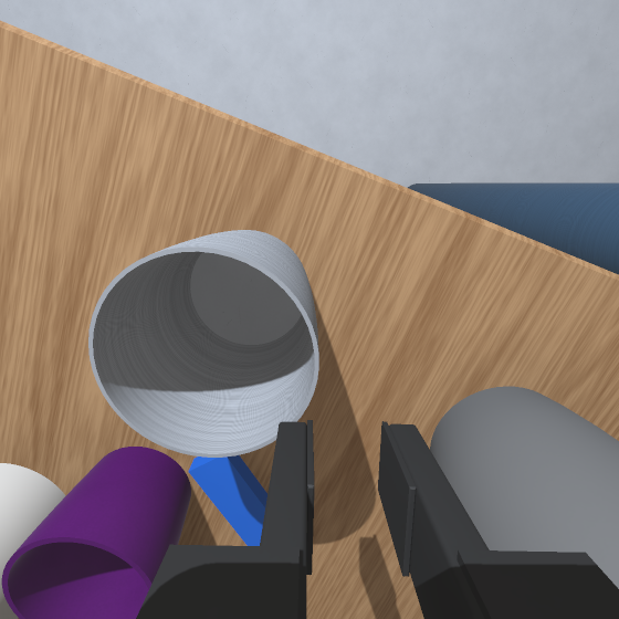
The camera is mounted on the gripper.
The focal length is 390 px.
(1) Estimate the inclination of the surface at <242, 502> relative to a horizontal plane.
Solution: 0°
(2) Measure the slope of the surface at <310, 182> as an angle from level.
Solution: 0°
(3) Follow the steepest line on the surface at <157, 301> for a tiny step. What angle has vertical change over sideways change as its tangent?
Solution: 86°
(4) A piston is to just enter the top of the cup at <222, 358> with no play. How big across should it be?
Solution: 51 mm
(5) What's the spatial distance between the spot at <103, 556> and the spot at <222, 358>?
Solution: 110 mm
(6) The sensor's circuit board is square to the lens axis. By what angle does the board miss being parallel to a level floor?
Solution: 18°
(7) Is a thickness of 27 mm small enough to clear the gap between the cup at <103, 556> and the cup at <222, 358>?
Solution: Yes
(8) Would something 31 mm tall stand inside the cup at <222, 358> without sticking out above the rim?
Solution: Yes
